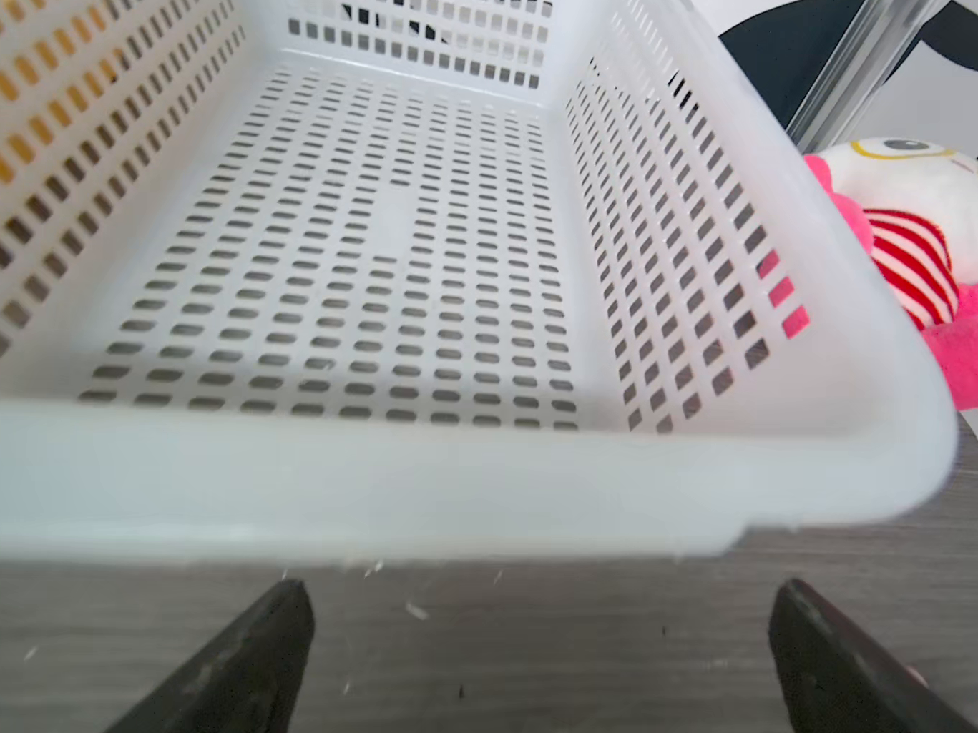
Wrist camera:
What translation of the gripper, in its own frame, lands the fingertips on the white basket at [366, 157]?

104 millimetres left; 47 millimetres up; 217 millimetres forward

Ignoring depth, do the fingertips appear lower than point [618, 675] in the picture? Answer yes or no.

no

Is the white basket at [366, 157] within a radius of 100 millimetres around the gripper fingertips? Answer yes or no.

no

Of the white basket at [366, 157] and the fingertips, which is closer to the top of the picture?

the white basket at [366, 157]

